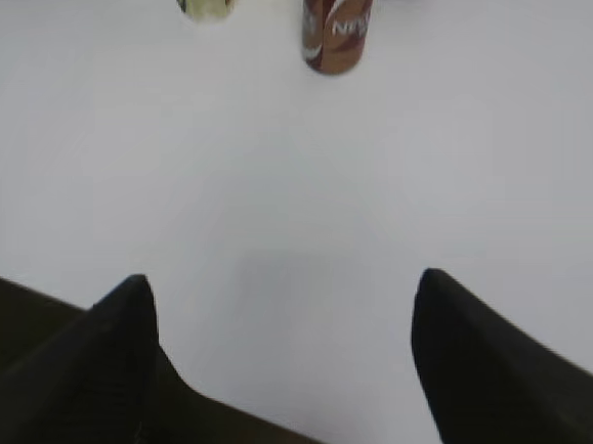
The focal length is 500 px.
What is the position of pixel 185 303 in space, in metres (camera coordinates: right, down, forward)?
(-0.079, 0.058, 0.362)

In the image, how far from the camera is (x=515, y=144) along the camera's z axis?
417 millimetres

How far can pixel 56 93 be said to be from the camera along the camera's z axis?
0.435m

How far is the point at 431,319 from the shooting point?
109 mm

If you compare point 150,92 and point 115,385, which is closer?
point 115,385

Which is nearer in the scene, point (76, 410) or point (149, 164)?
point (76, 410)

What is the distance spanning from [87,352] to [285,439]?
272mm

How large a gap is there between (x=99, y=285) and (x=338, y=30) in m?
0.262

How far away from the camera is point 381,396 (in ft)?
1.111

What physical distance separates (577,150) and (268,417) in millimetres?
320

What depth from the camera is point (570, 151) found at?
41.4 centimetres

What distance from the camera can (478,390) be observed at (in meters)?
0.089

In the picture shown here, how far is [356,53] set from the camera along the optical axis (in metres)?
0.418

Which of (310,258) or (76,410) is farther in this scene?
(310,258)

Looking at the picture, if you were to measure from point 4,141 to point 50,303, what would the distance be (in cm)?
14.5

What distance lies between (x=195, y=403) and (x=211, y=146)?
19.9cm

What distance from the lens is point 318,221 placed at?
15.31 inches

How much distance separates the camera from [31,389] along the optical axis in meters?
0.074

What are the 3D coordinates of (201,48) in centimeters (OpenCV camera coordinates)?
(-8.7, -15.9, 45.6)

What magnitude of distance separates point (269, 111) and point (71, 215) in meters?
0.181

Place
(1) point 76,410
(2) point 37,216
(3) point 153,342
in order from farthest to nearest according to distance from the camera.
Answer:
1. (2) point 37,216
2. (3) point 153,342
3. (1) point 76,410

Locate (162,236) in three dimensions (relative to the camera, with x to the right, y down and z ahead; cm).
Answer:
(-10.2, 1.1, 38.3)

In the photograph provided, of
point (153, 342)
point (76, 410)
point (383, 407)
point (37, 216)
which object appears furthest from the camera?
point (37, 216)
